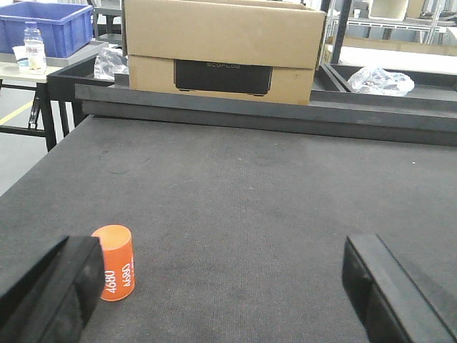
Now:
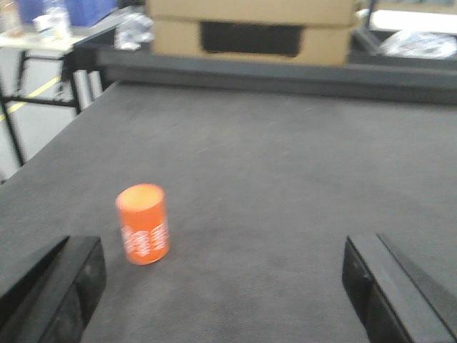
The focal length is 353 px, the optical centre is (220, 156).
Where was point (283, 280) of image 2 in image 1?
[243, 314]
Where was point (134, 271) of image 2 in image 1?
[102, 308]
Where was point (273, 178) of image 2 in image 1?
[239, 213]
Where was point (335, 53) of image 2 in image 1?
[300, 92]
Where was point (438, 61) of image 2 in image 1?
[397, 98]
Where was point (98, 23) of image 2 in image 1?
[75, 53]
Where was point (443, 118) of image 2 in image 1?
[396, 154]
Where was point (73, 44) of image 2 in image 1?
[48, 75]
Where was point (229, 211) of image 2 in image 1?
[196, 247]
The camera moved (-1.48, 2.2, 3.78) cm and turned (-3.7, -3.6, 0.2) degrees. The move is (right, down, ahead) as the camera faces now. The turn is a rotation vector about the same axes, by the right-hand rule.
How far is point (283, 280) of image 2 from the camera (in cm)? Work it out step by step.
In image 1: (243, 314)
Lens distortion: small
Corrected for the turn = (243, 314) rotated by (3.7, 3.6, -0.2) degrees = (265, 288)
Parallax in x = 265 − 283 = -18 px
Pixels from centre = 265 − 220 = 45 px
Depth = (focal length × move right − pixels from centre × move ahead) ÷ parallax = (353 × (-1.48) − 45 × 3.78) ÷ (-18) = (-522.44 − 170.1) ÷ (-18) = -692.54 ÷ (-18) = 38.5 cm
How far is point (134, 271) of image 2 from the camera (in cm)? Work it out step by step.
In image 1: (102, 308)
Lens distortion: small
Corrected for the turn = (102, 308) rotated by (3.7, 3.6, -0.2) degrees = (129, 280)
Parallax in y = 280 − 271 = 9 px, too small to triangulate
Estimated depth ≈ 39.2 cm
